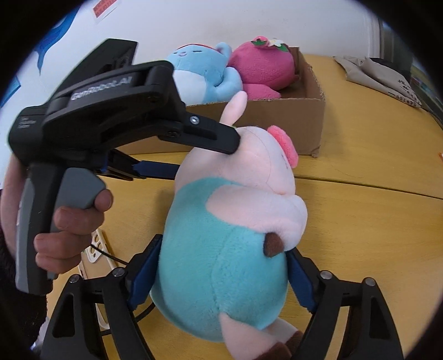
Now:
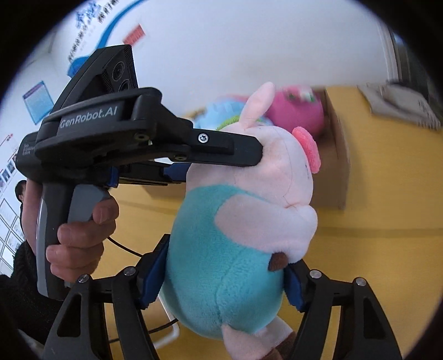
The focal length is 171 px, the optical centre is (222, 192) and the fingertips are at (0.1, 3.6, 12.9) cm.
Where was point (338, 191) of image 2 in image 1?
[312, 135]
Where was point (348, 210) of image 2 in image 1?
[322, 160]
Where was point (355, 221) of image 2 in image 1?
[330, 172]
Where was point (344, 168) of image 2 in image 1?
[319, 107]
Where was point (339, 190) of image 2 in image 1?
[313, 134]
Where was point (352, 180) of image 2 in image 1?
[326, 130]
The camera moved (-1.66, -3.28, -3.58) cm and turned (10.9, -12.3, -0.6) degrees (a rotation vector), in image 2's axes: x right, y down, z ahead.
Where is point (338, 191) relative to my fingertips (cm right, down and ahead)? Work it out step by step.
Match in image 1: (312, 135)
Lens distortion: too large to triangulate
Depth by eye ≈ 19.1 cm
Right of the camera ≈ 15.5 cm
Down from the camera ≈ -0.1 cm
Offset = (right, down, depth) − fingertips = (15.5, -0.1, 19.1) − (0.1, 3.6, 12.9) = (15.4, -3.7, 6.2) cm
Between the fingers? no
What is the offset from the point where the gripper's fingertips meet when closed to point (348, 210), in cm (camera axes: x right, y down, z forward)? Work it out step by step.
Match in image 1: (322, 160)
Lens distortion: too large to triangulate
Depth by eye ≈ 19.8 cm
Right of the camera ≈ 18.2 cm
Down from the camera ≈ 2.7 cm
Offset = (right, down, depth) − fingertips = (18.2, 2.7, 19.8) − (0.1, 3.6, 12.9) = (18.1, -0.9, 6.9) cm
Between the fingers? no
